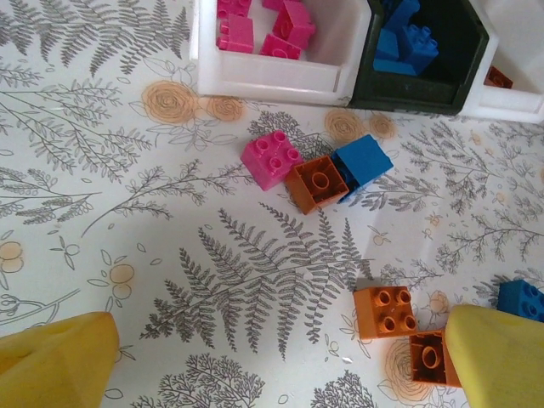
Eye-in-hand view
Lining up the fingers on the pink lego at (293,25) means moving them 0.5 inches right and 3.4 inches up.
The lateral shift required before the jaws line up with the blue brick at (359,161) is 2.3 inches right.
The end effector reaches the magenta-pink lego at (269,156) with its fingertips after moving 0.3 inches left, 0.0 inches up and 6.0 inches forward.
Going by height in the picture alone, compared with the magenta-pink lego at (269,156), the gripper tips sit lower.
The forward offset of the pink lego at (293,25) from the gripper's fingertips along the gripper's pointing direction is 9.6 inches.
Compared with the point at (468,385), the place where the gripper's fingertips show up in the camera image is higher.
